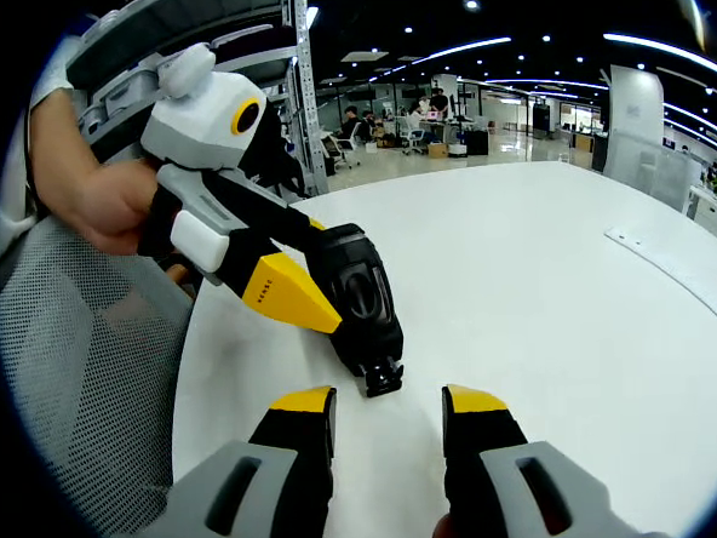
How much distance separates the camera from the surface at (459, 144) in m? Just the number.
3.76

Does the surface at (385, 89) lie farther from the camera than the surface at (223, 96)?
Yes

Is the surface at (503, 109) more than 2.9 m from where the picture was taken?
Yes

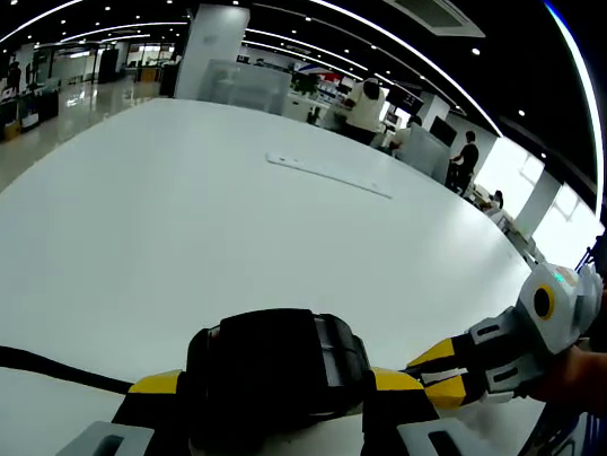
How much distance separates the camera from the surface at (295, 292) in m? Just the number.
0.20

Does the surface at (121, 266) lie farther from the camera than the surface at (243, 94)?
No

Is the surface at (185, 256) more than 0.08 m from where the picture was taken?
Yes

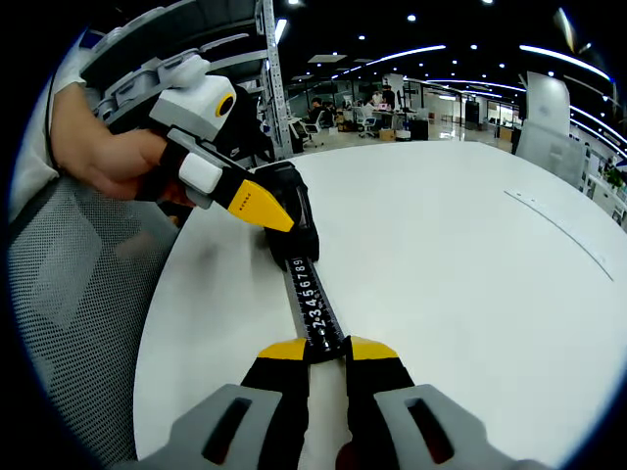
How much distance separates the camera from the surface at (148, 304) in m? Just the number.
0.18

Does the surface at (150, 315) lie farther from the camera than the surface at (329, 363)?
Yes

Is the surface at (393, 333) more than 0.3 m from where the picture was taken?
No

